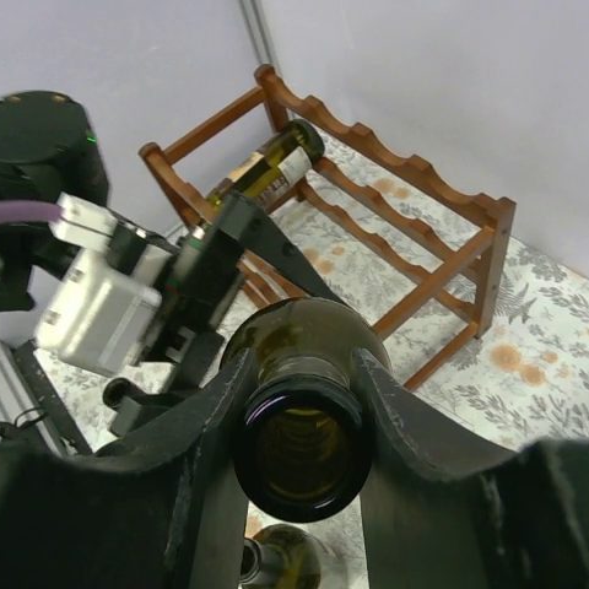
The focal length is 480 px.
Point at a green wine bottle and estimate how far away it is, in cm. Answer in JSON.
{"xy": [274, 168], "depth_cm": 70.6}
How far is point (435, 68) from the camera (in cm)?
64.3
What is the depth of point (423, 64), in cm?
65.2
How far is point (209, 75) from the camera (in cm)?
88.1
